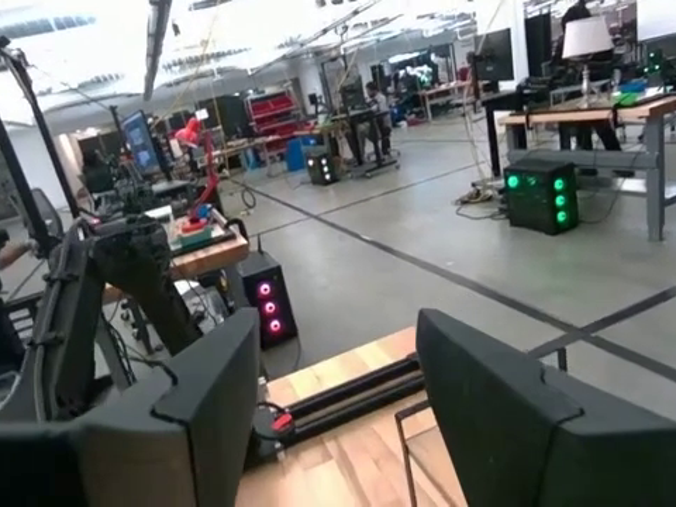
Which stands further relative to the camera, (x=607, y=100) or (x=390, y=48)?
(x=390, y=48)

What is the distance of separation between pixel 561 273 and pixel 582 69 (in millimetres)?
1372

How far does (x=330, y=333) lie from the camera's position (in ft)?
9.060

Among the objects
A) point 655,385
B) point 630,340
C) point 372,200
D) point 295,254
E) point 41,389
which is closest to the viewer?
point 41,389

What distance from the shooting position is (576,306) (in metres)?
2.516

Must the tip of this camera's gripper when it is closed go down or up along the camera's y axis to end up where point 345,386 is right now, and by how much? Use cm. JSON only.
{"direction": "down", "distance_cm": 20.7}

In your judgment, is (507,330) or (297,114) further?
(297,114)

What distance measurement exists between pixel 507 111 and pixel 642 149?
1061 mm

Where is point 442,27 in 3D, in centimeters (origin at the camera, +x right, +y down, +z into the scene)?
(126.5, -274.8, 563.2)

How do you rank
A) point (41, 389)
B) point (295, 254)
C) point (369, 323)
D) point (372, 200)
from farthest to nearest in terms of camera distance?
1. point (372, 200)
2. point (295, 254)
3. point (369, 323)
4. point (41, 389)

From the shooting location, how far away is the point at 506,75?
368.3cm

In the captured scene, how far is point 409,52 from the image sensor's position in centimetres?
577.8

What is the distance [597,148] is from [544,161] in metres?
0.337

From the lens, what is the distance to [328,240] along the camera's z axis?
4355 mm

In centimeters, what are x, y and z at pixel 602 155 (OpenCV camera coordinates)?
(173.8, -64.8, 315.3)

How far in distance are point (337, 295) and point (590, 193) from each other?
2130mm

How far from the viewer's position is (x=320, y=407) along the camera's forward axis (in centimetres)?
74.7

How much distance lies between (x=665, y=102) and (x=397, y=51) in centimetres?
358.5

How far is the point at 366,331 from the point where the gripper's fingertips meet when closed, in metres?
2.613

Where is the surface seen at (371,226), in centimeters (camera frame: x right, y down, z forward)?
(30.8, -26.5, 444.6)

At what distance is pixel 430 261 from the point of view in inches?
135.41

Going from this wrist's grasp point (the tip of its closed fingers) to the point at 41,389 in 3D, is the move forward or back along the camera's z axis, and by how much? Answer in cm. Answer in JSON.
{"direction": "forward", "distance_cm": 21.2}

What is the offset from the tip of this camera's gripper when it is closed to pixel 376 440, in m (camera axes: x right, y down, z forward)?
(0.053, 0.253, 0.561)

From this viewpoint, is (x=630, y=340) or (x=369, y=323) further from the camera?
(x=369, y=323)

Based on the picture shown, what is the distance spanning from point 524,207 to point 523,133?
619mm

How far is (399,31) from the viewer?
562.8 centimetres

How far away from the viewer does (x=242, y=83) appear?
5.463 meters
